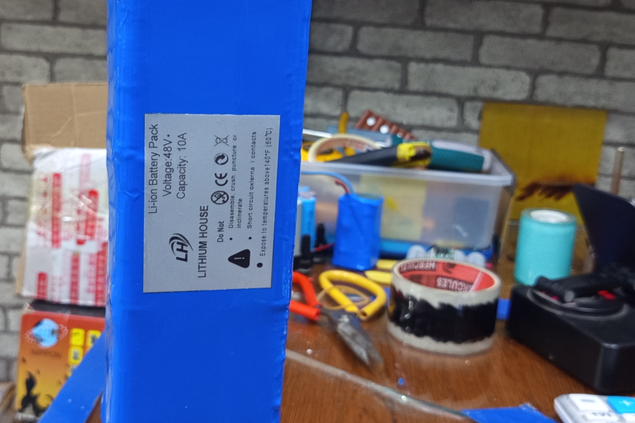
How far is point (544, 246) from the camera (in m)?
0.794
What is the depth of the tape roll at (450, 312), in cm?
67.3
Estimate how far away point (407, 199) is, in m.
0.912
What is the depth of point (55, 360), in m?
1.056
